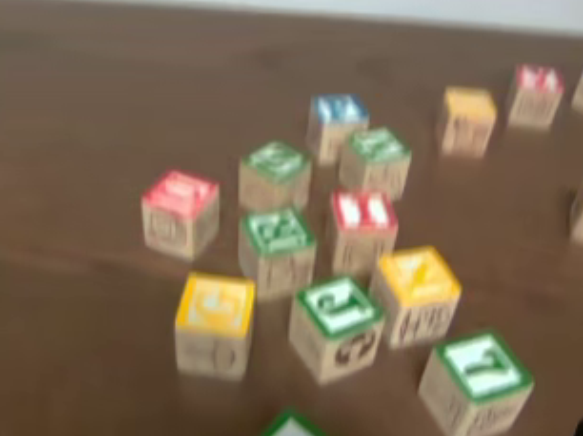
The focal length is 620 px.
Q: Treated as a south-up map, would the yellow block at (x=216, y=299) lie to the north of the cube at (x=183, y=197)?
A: yes
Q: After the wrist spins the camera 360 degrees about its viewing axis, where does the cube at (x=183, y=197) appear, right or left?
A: left
